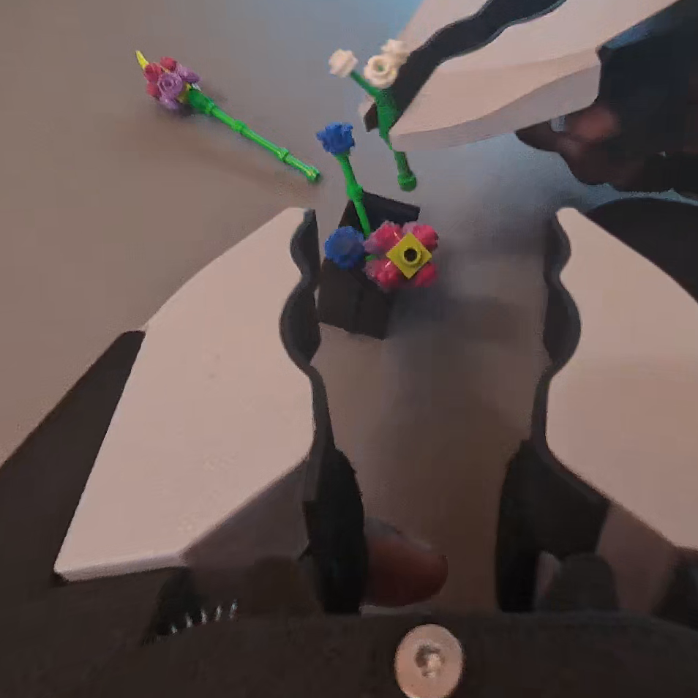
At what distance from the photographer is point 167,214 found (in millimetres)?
225

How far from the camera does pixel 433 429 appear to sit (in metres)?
0.19

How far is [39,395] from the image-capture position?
0.19 metres

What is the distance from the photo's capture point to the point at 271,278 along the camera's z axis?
0.10 m

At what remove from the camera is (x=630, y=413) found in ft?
0.24

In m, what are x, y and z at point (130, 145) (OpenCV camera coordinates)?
(-0.085, -0.083, 0.241)

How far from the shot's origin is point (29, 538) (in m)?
0.07

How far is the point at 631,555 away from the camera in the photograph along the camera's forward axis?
0.07 metres

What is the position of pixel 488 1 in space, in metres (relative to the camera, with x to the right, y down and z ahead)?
(0.039, -0.099, 0.151)

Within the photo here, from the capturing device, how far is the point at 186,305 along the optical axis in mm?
102

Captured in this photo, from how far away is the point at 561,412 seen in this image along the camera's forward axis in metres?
0.08
